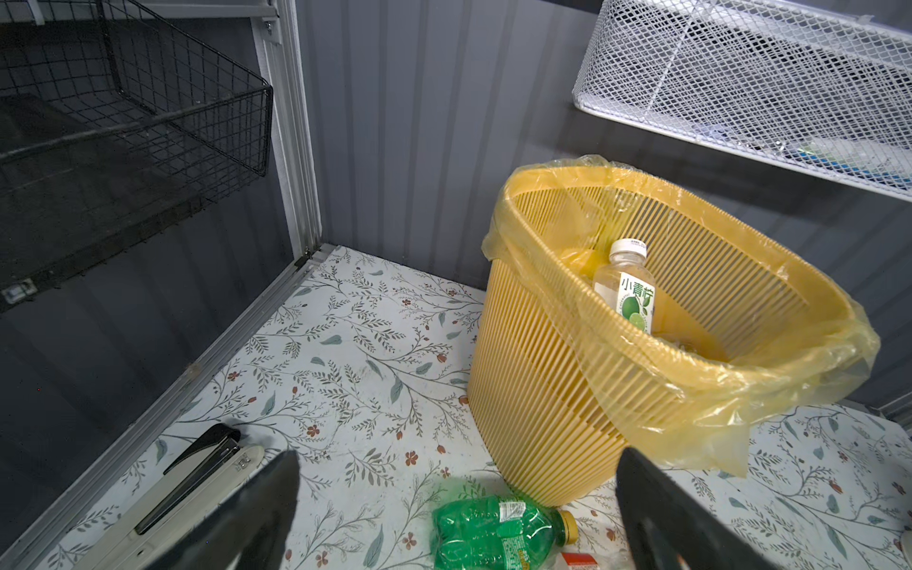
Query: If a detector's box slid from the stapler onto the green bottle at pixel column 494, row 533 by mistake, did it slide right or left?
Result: right
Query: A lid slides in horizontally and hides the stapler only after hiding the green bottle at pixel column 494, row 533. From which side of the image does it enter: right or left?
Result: right
